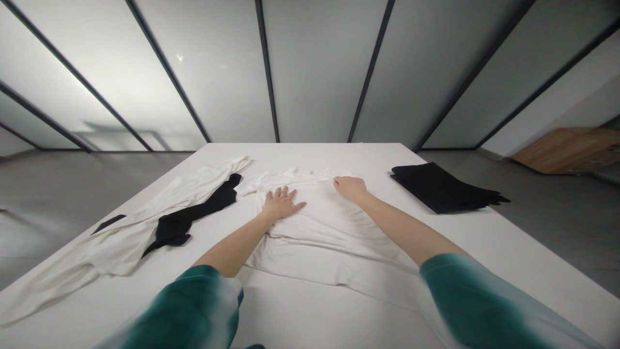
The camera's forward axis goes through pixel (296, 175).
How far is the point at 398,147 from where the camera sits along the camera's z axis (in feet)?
2.953

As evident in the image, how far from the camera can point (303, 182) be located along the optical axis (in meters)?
0.592

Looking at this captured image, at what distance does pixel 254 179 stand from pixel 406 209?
55.7 centimetres

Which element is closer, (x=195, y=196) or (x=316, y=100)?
(x=195, y=196)

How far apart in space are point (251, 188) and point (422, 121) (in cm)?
239.6

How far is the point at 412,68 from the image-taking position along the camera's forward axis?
4.785 feet

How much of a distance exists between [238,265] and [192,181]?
0.442m

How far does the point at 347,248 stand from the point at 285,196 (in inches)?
10.21

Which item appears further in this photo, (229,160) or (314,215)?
(229,160)

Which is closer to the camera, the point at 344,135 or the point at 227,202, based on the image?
the point at 227,202

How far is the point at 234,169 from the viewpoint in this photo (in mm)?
668

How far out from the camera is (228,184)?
1.939 ft

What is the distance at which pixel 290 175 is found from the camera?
63.3cm

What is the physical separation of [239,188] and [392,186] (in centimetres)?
58.3

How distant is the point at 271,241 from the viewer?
15.07 inches

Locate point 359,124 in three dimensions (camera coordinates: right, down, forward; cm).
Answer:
(81.7, -87.0, 195.0)

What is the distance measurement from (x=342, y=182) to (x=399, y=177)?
0.999 ft

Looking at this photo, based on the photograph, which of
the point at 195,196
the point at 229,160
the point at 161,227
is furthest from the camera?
the point at 229,160

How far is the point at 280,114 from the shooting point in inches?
74.04

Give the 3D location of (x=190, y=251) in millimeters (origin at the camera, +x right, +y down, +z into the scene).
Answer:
(-271, 256, 385)

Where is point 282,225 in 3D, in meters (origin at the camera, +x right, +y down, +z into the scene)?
(-0.041, 0.184, 0.421)

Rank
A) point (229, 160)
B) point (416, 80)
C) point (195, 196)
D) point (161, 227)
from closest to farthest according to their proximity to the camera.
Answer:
point (161, 227) → point (195, 196) → point (229, 160) → point (416, 80)

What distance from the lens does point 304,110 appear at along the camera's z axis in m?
1.822
